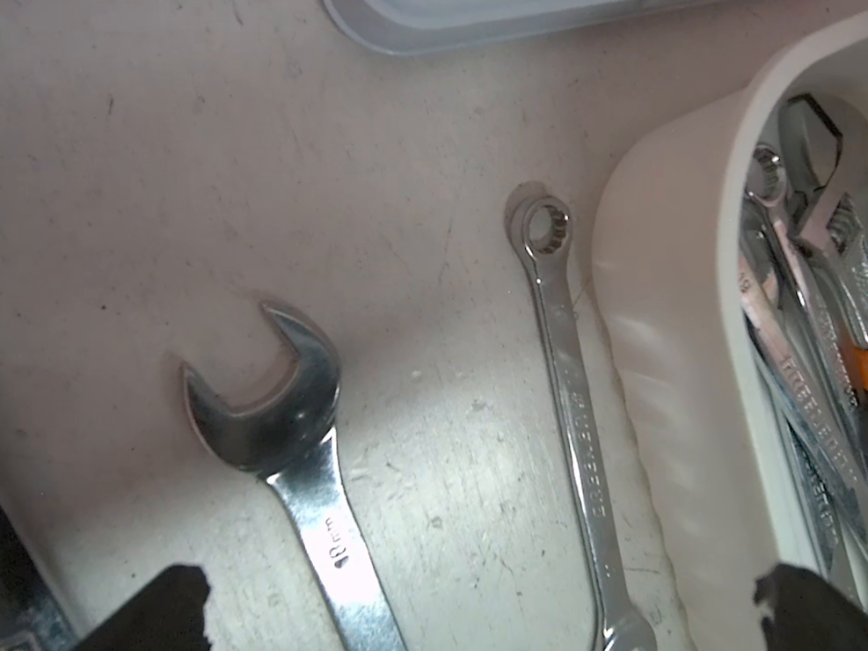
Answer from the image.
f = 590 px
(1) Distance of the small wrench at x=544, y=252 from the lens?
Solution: 0.174 meters
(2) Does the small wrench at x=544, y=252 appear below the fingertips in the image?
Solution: no
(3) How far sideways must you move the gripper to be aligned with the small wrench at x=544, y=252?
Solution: right: 0.018 meters
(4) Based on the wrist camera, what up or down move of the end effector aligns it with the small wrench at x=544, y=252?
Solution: up: 0.014 meters
